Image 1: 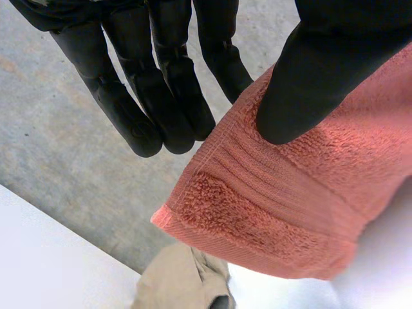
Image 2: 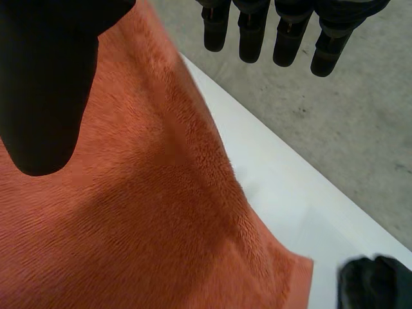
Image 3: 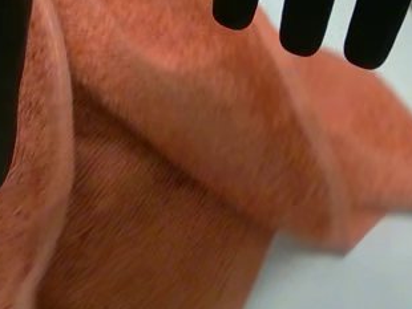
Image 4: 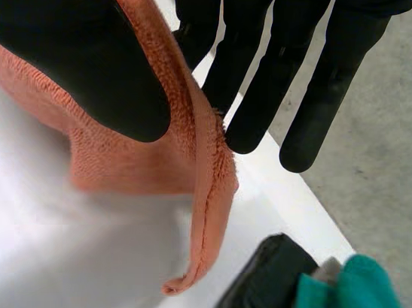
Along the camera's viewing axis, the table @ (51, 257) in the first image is 19.7 inches out.
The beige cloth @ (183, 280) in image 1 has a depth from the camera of 18.1 inches.
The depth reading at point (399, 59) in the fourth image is 20.5 inches.
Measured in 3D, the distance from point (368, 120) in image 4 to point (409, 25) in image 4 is 6.7 inches.
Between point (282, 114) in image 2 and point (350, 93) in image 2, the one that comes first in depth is point (350, 93) in image 2.
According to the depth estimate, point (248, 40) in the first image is 27.9 inches from the camera.
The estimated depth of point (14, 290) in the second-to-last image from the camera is 6.6 inches.
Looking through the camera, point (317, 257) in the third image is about 9.8 inches away.
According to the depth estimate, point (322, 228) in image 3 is 9.9 inches from the camera.
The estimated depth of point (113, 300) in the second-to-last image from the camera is 7.5 inches.
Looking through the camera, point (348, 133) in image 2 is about 19.5 inches away.
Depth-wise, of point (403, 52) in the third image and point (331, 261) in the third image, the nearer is point (331, 261) in the third image.
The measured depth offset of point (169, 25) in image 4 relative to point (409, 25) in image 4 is 7.5 inches.
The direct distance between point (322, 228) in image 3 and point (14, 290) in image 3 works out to 5.7 inches.
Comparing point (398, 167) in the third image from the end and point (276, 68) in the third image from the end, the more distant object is point (276, 68) in the third image from the end.
